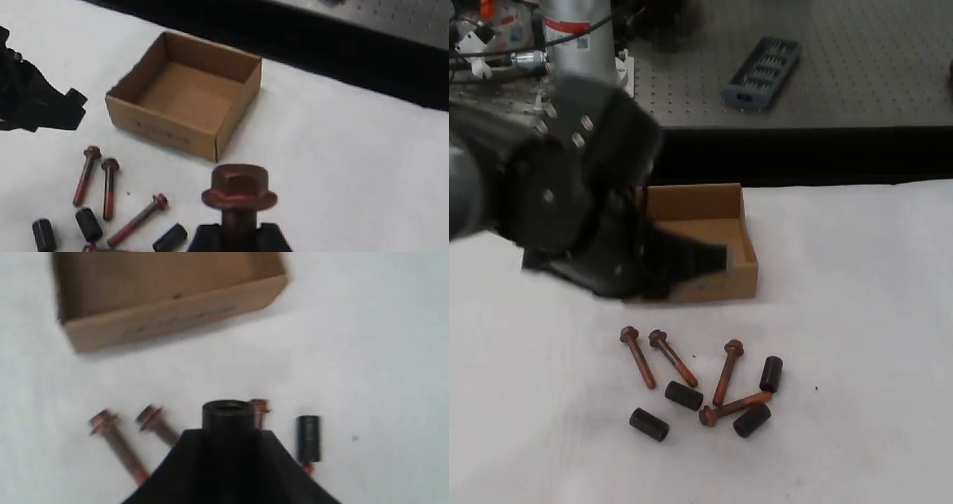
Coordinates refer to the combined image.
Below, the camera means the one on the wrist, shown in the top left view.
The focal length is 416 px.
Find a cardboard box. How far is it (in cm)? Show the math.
Location: (164, 130)
Opposite edges: (128, 72), (246, 112)
Apparent size = sqrt((246 - 128)^2 + (112 - 72)^2) = 125 px
Physical size ≈ 16.2 cm
Distance = focal length * physical size / apparent size = 416 * 16.2 / 125 = 53.9 cm
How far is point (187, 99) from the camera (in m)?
0.572
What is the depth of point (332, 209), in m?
0.470
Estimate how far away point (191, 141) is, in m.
0.493
